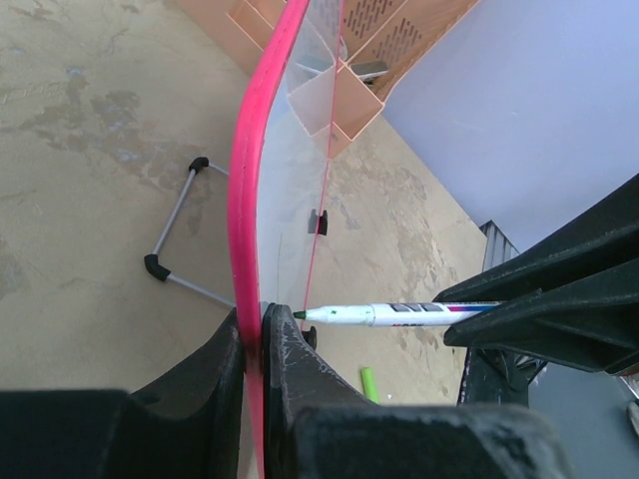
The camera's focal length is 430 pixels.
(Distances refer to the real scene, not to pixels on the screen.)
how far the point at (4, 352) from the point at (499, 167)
86.5 centimeters
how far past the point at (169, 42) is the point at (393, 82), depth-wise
24.2 centimeters
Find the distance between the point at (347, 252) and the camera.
55.0 centimeters
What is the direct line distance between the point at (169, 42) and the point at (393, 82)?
39.9 centimeters
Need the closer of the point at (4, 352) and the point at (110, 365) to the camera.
The point at (4, 352)
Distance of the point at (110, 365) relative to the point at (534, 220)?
86.0 centimeters
